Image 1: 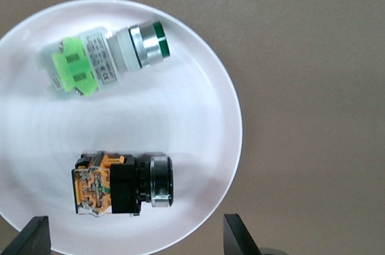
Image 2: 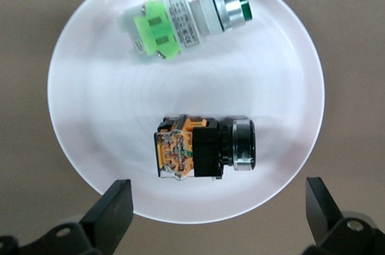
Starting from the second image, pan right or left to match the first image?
right
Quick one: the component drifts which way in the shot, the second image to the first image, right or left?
left
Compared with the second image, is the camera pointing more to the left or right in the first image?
right
